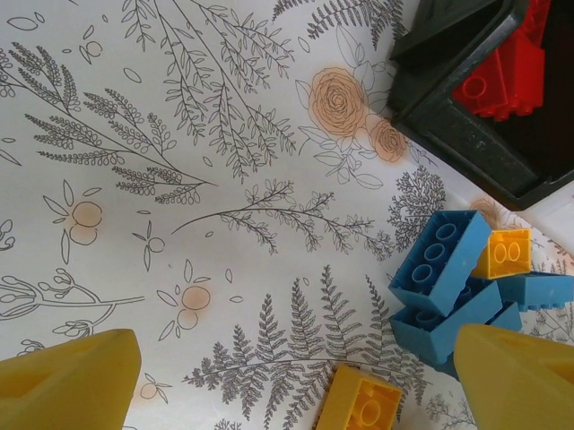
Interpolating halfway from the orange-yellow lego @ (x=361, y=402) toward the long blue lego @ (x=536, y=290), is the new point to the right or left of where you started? right
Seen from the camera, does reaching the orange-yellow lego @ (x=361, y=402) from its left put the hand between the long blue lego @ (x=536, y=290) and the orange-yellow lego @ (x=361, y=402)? no
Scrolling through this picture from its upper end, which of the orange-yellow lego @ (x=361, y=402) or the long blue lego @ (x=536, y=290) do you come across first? the long blue lego
